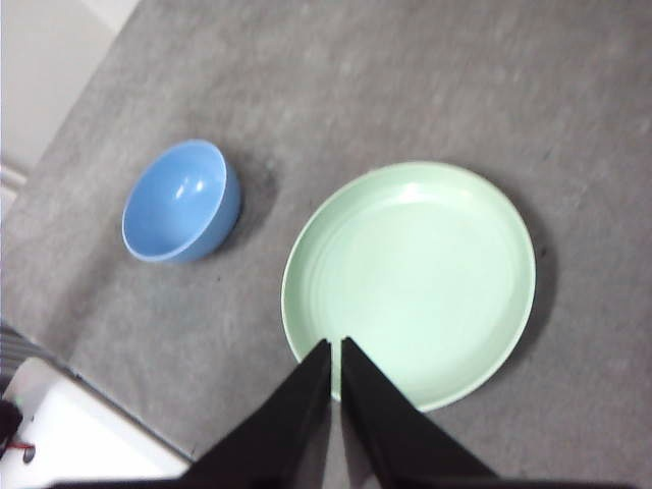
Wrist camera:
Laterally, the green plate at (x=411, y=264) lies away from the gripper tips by 6.2 cm right.
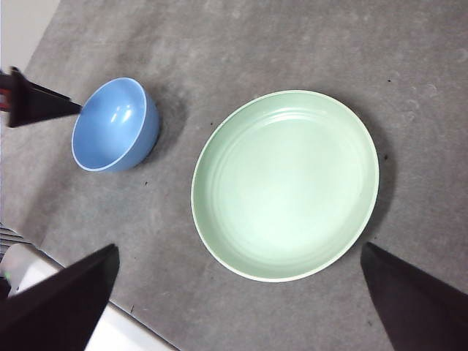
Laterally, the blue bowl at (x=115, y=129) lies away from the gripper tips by 18.6 cm left.
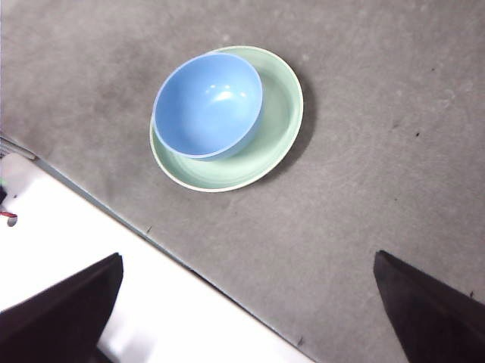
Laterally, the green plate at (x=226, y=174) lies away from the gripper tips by 2.7 cm left.
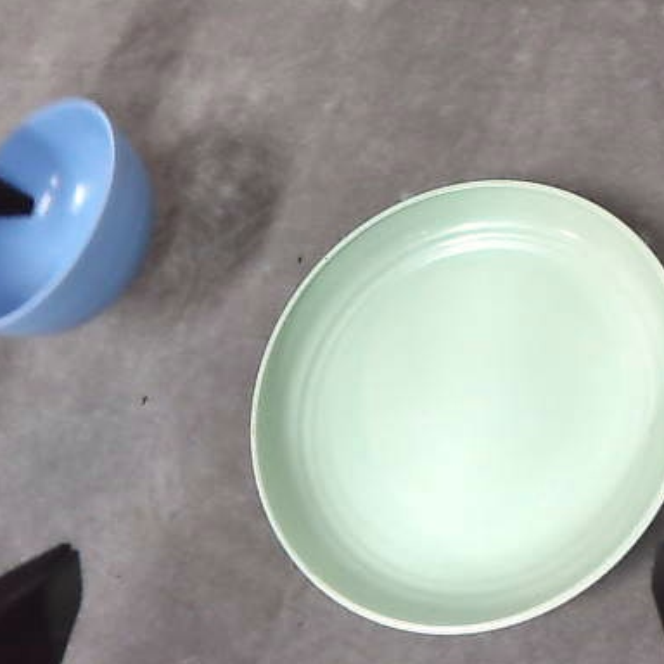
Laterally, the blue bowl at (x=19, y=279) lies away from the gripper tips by 21.0 cm left.
